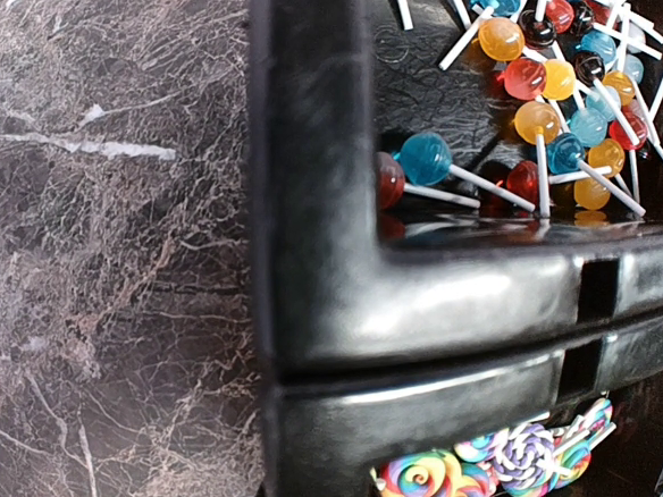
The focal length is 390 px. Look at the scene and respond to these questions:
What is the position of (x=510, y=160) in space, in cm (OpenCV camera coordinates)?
(6.2, -3.0, 12.2)

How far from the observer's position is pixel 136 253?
13.5 centimetres

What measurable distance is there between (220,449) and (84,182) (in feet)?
0.399

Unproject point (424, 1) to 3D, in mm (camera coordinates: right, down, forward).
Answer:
(33, -85, 114)

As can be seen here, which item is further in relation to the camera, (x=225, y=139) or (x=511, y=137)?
(x=225, y=139)

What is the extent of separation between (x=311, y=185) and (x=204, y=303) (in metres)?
0.112

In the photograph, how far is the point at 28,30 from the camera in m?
0.123

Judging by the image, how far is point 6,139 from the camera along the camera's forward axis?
4.84 inches

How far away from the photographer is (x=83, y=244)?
13.1 centimetres

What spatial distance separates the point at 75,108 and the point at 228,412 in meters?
0.140

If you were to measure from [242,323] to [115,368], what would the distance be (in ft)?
0.185

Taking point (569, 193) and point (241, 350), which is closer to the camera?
point (569, 193)

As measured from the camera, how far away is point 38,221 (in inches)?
5.00

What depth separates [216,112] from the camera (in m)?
0.140

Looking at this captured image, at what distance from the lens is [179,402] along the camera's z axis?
0.138 m

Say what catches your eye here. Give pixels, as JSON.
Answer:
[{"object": "tray", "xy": [330, 278]}]

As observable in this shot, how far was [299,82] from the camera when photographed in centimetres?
4.0
